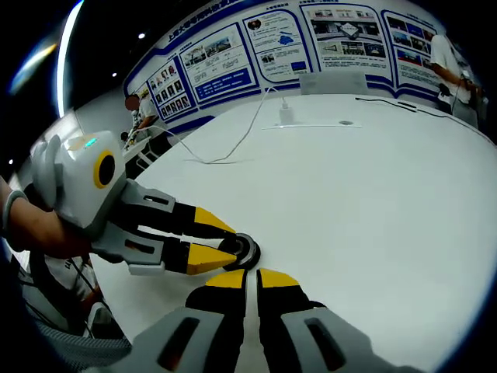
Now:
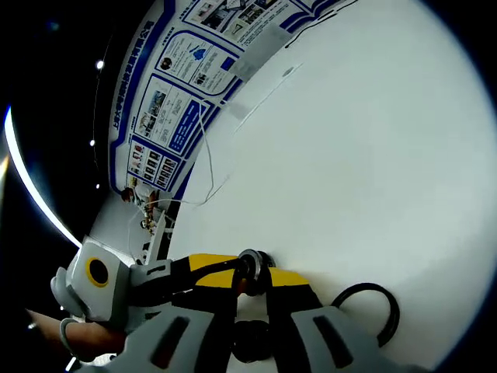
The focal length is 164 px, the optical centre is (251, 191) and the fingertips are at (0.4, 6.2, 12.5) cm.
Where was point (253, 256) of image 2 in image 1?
[249, 243]
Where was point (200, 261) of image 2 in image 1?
[205, 218]
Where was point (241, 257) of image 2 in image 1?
[238, 236]
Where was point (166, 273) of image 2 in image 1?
[167, 209]
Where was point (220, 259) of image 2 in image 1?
[221, 225]
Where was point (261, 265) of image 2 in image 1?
[253, 254]
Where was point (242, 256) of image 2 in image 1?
[239, 236]
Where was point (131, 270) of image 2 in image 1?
[127, 184]
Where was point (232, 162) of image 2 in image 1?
[257, 153]
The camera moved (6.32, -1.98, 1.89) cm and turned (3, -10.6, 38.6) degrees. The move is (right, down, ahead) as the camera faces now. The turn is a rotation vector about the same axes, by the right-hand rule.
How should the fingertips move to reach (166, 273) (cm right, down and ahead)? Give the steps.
In image 1: (167, 209)
Lens distortion: too large to triangulate
Depth by eye ~ 13.1 cm
Right of the camera ~ -8.3 cm
Down from the camera ~ 8.0 cm
From the fingertips = (right, down, depth) - fingertips = (-8.3, 8.0, 13.1) - (0.4, 6.2, 12.5) = (-8.7, 1.8, 0.6) cm
Between the fingers? no
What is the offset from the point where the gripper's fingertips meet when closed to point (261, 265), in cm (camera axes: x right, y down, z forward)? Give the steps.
In image 1: (253, 254)
Lens distortion: small
Corrected for the turn = (253, 254) rotated by (-3, 10.6, -38.6) degrees = (327, 240)
Shift in x = 327 - 261 = 66 px
Pixels from centre = 327 - 251 = 76 px
Depth = (focal length * move right - pixels from centre * move ahead) / shift = (164 * 6.32 - 76 * 1.89) / 66 = (1036.48 - 143.64) / 66 = 892.84 / 66 = 13.5 cm
Right of the camera ~ 0.9 cm
Down from the camera ~ 6.6 cm
From the fingertips = (right, down, depth) - fingertips = (0.9, 6.6, 13.5) - (0.4, 6.2, 12.5) = (0.5, 0.4, 1.0) cm
Between the fingers? maybe
